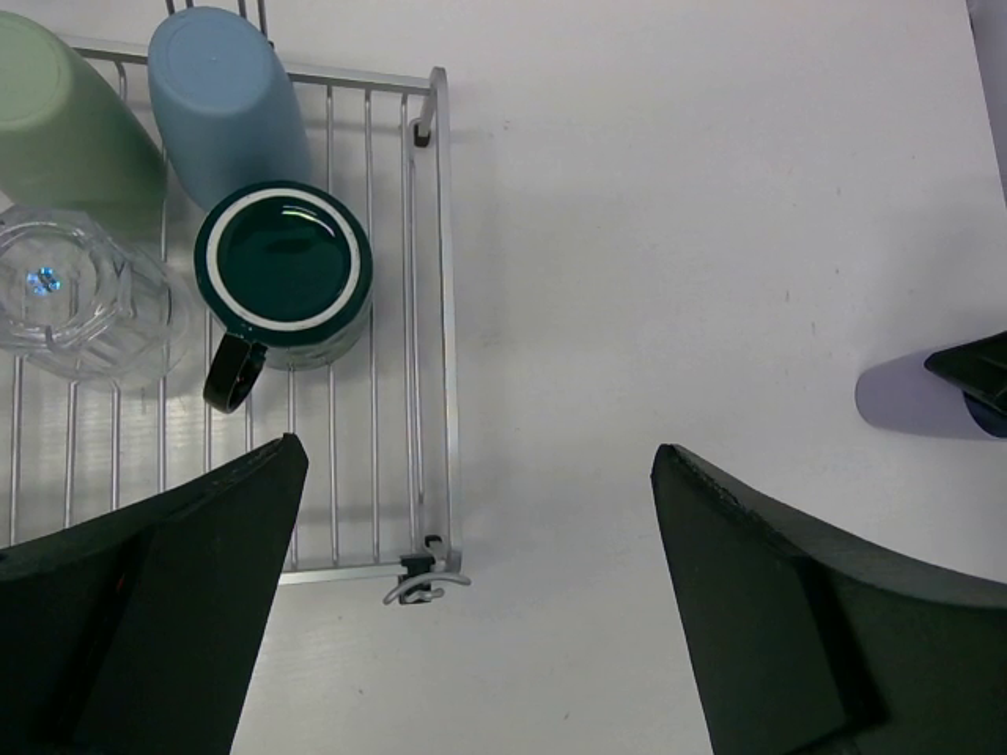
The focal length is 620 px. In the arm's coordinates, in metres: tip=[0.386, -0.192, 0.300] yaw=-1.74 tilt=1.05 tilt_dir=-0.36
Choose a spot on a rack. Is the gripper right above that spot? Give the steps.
Rack: pixel (372, 417)
Spot straight below the gripper: (366, 463)
Offset right in the picture: about 0.003 m
Offset up in the picture: about 0.031 m
Picture right, in the arm's axes = (cos(yaw), sin(yaw)) = (cos(-1.74), sin(-1.74)) = (-0.168, -0.986)
Picture up, in the arm's axes = (-sin(yaw), cos(yaw)) = (0.986, -0.168)
Move = offset right * picture right + offset up * picture up = 0.003 * (-0.168, -0.986) + 0.031 * (0.986, -0.168) = (0.030, -0.008) m
Goal = tip + move = (0.386, -0.192) + (0.030, -0.008) = (0.416, -0.200) m
Distance to move = sqrt(0.030^2 + (-0.008)^2) = 0.031 m
Lined up (within 0.02 m)? 0.031 >= 0.02, so no
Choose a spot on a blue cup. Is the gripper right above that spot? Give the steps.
Blue cup: pixel (222, 90)
Spot straight below the gripper: (366, 463)
Offset right in the picture: about -0.083 m
Offset up in the picture: about 0.160 m
Picture right, in the arm's axes = (cos(yaw), sin(yaw)) = (cos(-1.74), sin(-1.74)) = (-0.168, -0.986)
Picture up, in the arm's axes = (-sin(yaw), cos(yaw)) = (0.986, -0.168)
Move = offset right * picture right + offset up * picture up = -0.083 * (-0.168, -0.986) + 0.160 * (0.986, -0.168) = (0.172, 0.055) m
Goal = tip + move = (0.386, -0.192) + (0.172, 0.055) = (0.558, -0.137) m
Distance to move = sqrt(0.172^2 + 0.055^2) = 0.181 m
Lined up (within 0.02 m)? 0.181 >= 0.02, so no
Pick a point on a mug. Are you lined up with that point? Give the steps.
Mug: pixel (285, 263)
Spot straight below the gripper: (366, 463)
Offset right in the picture: about -0.053 m
Offset up in the picture: about 0.092 m
Picture right, in the arm's axes = (cos(yaw), sin(yaw)) = (cos(-1.74), sin(-1.74)) = (-0.168, -0.986)
Picture up, in the arm's axes = (-sin(yaw), cos(yaw)) = (0.986, -0.168)
Move = offset right * picture right + offset up * picture up = -0.053 * (-0.168, -0.986) + 0.092 * (0.986, -0.168) = (0.100, 0.037) m
Goal = tip + move = (0.386, -0.192) + (0.100, 0.037) = (0.486, -0.155) m
Distance to move = sqrt(0.100^2 + 0.037^2) = 0.107 m
Lined up (within 0.02 m)? 0.107 >= 0.02, so no
